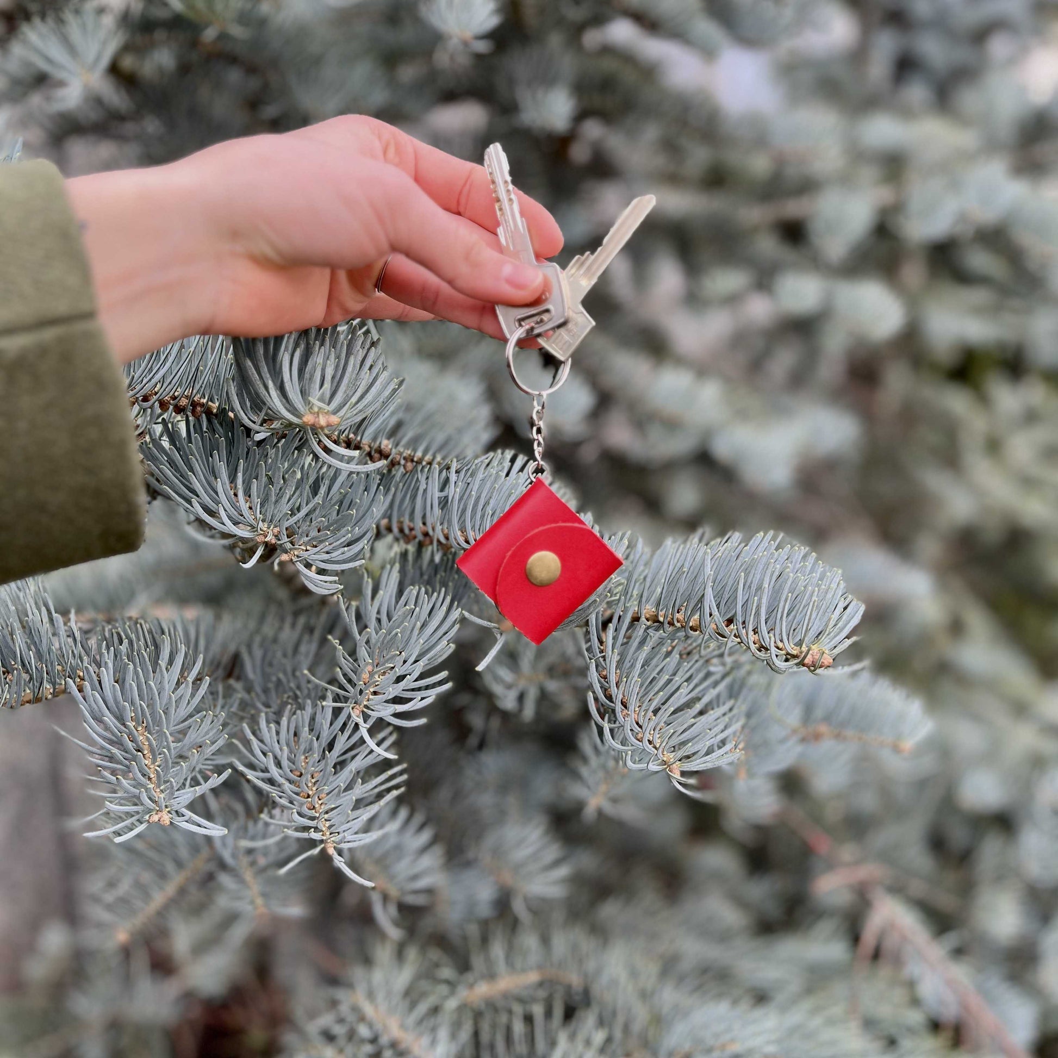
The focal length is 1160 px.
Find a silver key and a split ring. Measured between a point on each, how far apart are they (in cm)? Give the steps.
Silver key: at (525, 255), depth ≈ 33.3 cm
Split ring: at (513, 373), depth ≈ 33.5 cm
Difference across the image ≈ 3.4 cm
Depth difference = 33.5 − 33.3 = 0.2 cm
Distance = √(difference across the image² + depth difference²) = √(3.4² + 0.2²) = 3.4 cm
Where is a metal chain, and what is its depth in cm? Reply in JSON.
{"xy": [537, 434], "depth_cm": 34.0}
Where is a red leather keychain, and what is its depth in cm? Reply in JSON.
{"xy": [540, 562], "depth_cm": 31.5}
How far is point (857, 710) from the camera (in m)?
0.379
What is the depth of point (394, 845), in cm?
38.2
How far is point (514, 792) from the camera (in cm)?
45.5
